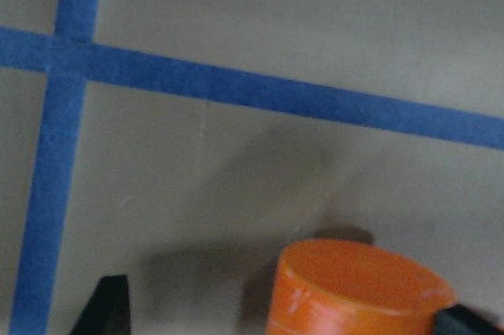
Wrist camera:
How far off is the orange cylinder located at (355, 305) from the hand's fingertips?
Straight-line range from the fingertips to the orange cylinder located at (355, 305): 4.0 centimetres.

